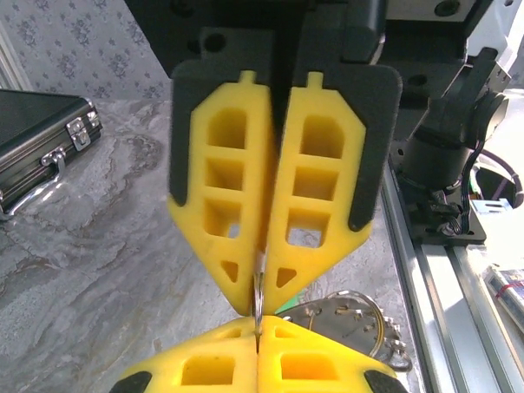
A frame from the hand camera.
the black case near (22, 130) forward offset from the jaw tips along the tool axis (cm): 33.9
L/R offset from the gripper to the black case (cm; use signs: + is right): -28.3
